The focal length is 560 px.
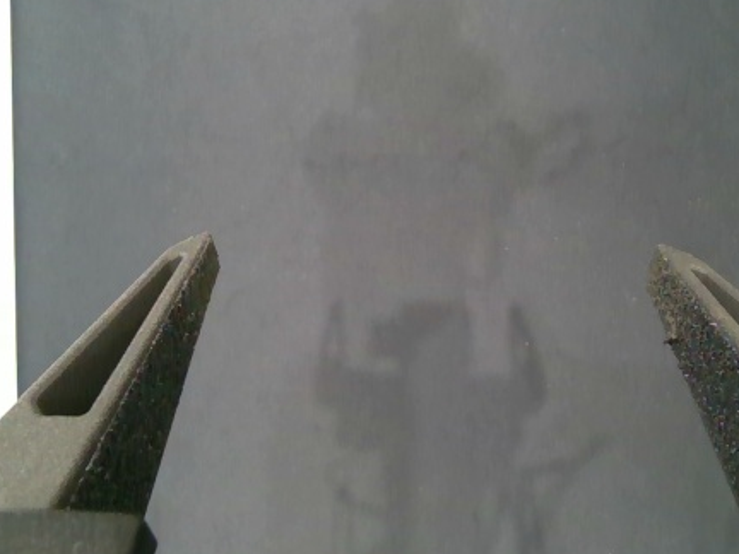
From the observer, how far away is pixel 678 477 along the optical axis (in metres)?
0.32

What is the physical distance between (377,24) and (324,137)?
0.258ft

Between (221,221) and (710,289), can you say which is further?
(221,221)

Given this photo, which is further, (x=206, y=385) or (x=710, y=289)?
(x=206, y=385)

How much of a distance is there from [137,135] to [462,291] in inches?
9.03

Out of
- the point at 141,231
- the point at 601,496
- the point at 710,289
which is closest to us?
the point at 710,289

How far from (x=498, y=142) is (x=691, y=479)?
0.755 feet

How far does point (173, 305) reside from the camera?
0.334 feet

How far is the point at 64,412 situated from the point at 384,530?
0.29 meters

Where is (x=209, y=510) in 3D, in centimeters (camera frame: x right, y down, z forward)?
(-10.0, 14.6, 35.0)

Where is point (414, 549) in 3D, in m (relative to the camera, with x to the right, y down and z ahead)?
(0.028, 0.165, 0.335)

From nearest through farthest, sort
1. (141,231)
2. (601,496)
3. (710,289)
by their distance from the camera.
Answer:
(710,289)
(601,496)
(141,231)

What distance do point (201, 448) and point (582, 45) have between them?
344 millimetres

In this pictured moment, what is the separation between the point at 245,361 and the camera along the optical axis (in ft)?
1.15

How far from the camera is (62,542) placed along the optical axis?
0.06 m

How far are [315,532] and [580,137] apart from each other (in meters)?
0.29

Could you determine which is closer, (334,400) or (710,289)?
(710,289)

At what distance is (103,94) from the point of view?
14.27 inches

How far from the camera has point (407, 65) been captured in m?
0.34

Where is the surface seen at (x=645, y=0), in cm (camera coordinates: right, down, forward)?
(16.9, -16.9, 33.0)

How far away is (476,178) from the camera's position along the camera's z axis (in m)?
0.34

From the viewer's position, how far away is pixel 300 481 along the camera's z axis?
344 mm

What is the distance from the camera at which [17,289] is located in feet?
1.19
